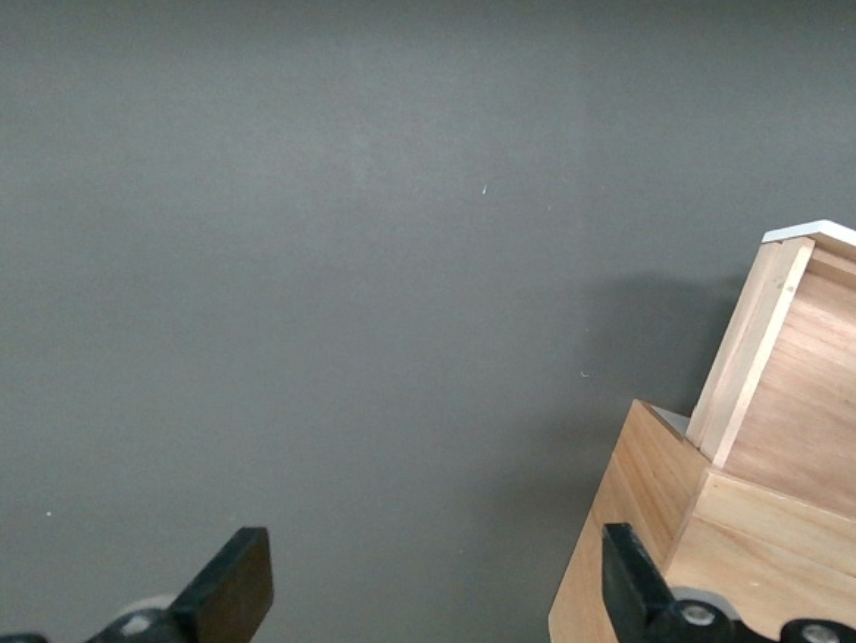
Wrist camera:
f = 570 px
The distance from the fingertips to the box @ x=765, y=553 is 29.5 cm.
Pointing the fingers straight at the drawer @ x=853, y=386 calls for a shift of 30.6 cm right and 0.8 cm up.
Measured from the camera, the drawer @ x=853, y=386 is 44.2 cm away.
